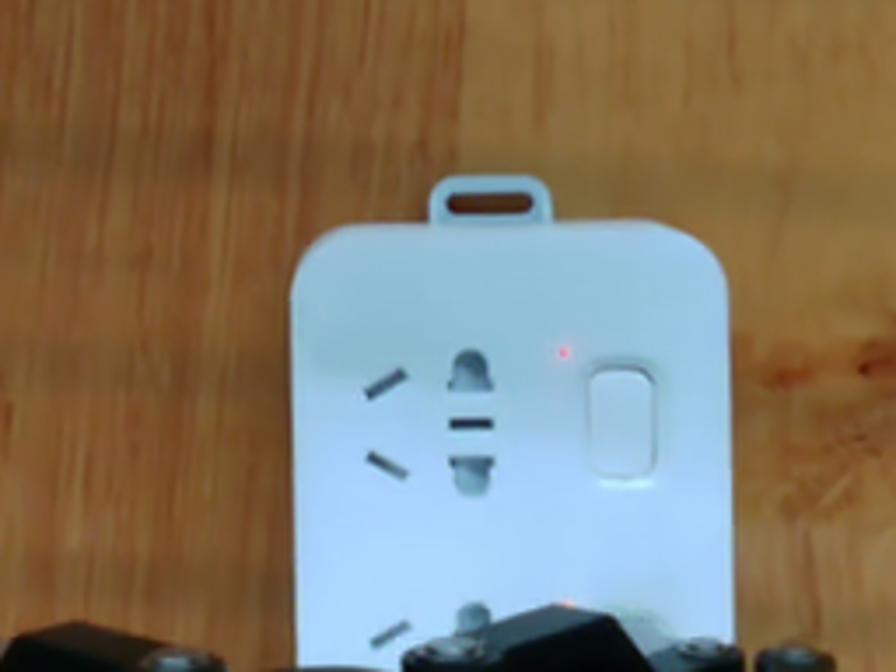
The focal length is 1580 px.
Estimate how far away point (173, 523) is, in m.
0.294
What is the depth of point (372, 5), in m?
0.290
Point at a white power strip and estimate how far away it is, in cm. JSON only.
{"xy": [509, 337], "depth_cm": 26.3}
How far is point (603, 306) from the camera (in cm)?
26.3
